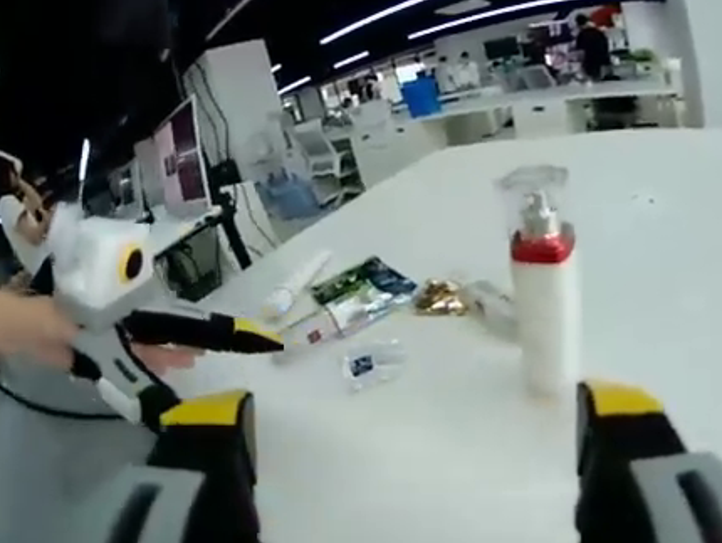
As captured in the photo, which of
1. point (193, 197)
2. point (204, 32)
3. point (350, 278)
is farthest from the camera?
point (204, 32)

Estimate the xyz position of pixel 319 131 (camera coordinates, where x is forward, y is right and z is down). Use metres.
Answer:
(3.379, -0.450, -1.401)

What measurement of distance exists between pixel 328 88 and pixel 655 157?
5.29 meters

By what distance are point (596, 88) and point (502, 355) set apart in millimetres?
2692

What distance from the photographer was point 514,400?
24.1 centimetres

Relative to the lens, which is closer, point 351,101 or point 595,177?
point 595,177

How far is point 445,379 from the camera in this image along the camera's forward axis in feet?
0.96

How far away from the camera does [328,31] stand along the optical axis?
443.5 centimetres

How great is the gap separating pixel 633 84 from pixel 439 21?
373.2 centimetres

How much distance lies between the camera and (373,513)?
0.20m

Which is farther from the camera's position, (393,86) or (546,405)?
(393,86)

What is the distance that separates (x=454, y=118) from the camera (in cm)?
290.3

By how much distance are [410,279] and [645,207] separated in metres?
0.37

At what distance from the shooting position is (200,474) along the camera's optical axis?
0.225ft

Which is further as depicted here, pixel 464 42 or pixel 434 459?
pixel 464 42

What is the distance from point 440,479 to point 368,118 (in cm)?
323.7

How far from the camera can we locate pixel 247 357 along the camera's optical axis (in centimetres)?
42.5

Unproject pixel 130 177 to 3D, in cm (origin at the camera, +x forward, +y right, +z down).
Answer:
(137.0, -111.8, -40.0)

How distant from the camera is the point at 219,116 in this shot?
415.8cm

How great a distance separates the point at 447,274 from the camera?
0.44 m

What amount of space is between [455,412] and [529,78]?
3.67 meters

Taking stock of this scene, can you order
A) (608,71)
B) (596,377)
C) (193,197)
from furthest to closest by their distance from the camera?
(608,71), (193,197), (596,377)

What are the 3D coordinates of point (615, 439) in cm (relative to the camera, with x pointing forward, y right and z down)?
(5.9, 5.6, 4.1)
